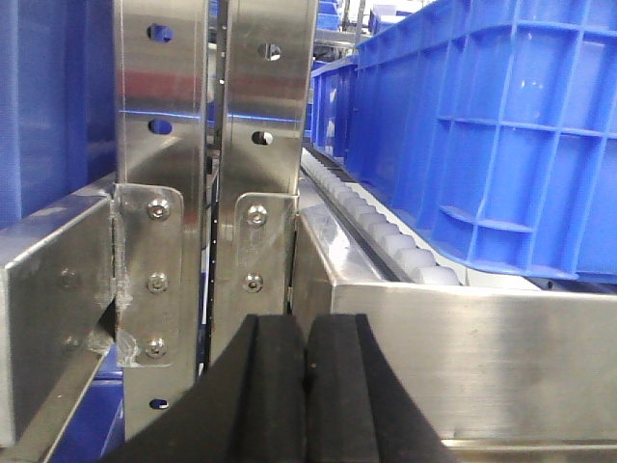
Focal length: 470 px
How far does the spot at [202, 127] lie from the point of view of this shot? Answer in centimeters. Approximately 25.4 cm.
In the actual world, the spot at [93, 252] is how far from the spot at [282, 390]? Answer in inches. It comes to 8.9 in.
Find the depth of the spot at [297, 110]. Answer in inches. I'd say 9.9 in.
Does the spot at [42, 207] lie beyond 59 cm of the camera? no
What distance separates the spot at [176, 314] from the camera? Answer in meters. Roughly 0.298 m.
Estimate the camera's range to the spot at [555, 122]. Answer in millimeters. The spot at [555, 122] sits about 242 mm away.
